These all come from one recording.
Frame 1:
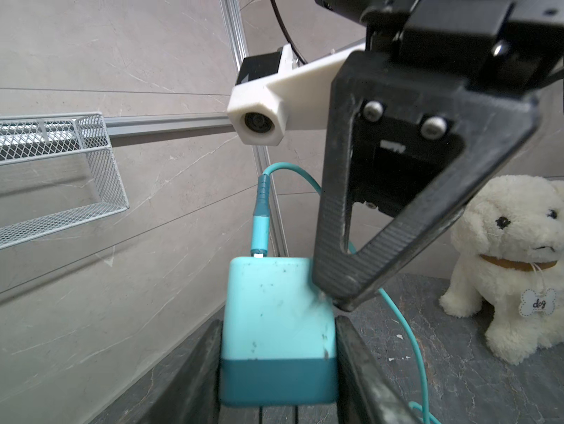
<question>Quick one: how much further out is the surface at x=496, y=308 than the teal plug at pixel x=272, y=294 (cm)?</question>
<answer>26.0</answer>
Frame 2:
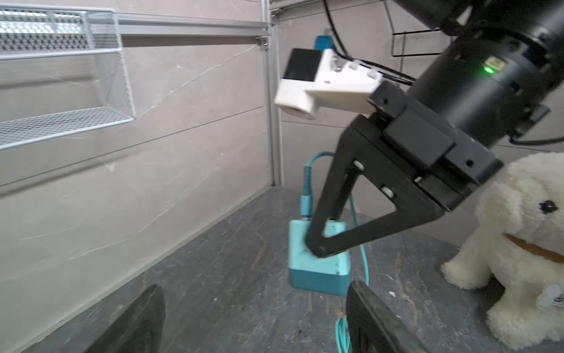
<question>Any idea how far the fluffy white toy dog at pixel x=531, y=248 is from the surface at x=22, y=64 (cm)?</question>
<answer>70.0</answer>
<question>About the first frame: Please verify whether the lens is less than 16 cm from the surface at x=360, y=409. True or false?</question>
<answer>True</answer>
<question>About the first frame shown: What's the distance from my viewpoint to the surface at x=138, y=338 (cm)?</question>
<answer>46.7</answer>
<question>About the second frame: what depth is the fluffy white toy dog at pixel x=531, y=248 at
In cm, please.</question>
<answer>34.5</answer>
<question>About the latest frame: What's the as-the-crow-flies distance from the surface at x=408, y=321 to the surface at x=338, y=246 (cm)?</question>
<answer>30.6</answer>
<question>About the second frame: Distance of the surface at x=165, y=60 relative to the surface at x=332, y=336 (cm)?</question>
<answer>52.3</answer>
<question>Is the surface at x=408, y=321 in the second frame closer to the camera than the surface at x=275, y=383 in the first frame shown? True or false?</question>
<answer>False</answer>
